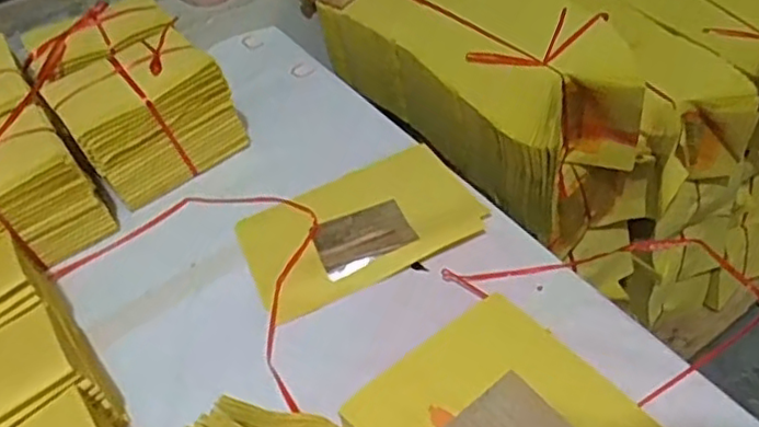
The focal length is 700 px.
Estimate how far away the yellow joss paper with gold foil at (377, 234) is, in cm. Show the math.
Opposite edges: (251, 277), (465, 185)
Physical size ~ 24.7 cm
Size in pixels = sqrt((465 - 251)**2 + (277 - 185)**2) = 233 px
Distance = focal length * physical size / size in pixels = 700 * 24.7 / 233 = 74.2 cm
